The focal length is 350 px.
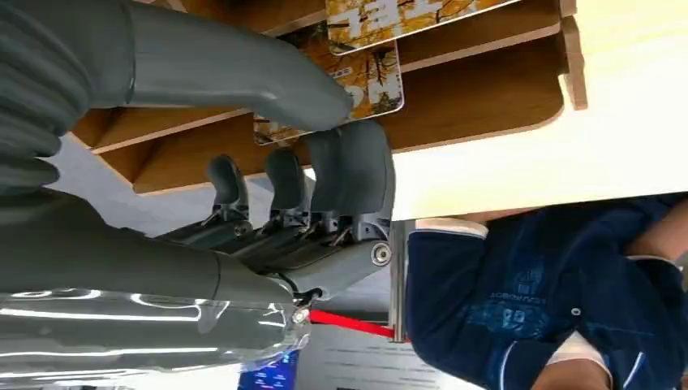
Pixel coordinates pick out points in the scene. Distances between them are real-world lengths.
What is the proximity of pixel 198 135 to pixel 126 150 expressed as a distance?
4.0cm

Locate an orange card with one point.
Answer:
(368, 81)

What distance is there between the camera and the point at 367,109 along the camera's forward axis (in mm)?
117

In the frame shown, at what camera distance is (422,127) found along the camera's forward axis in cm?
13.7

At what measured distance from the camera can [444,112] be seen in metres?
0.136

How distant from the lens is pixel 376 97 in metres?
0.116

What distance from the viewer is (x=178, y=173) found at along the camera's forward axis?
188 mm

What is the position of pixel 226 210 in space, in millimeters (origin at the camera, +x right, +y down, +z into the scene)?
(-53, 6, 159)

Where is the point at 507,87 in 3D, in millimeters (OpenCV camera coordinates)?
(60, -41, 129)

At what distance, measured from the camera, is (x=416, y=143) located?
135mm

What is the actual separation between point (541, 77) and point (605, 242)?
0.620 metres

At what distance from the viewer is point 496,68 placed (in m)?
0.134

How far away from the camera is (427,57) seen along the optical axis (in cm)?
11.5
